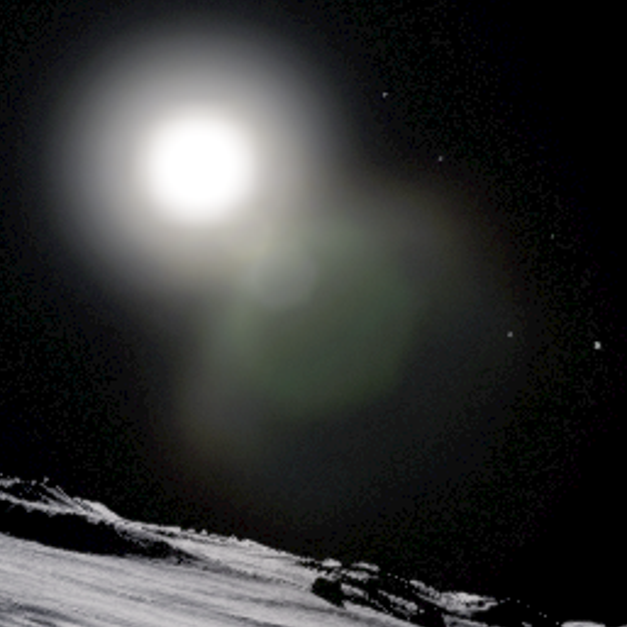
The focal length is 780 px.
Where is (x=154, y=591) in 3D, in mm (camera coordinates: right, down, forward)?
(-7085, 12033, 34485)

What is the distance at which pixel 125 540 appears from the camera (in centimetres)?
6060

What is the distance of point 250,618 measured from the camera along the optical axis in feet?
108

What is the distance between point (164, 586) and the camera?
39.6m

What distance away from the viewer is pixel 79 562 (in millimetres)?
41935

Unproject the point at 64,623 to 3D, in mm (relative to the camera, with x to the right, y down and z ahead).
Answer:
(-5628, 6868, 17567)

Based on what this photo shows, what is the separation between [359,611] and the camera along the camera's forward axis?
56354mm

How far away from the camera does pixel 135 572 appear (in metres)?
46.0

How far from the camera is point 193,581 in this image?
49.5 meters

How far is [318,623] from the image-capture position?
135ft

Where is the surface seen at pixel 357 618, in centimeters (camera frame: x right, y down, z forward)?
(241, 1908, 5102)

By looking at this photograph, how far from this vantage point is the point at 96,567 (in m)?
41.5
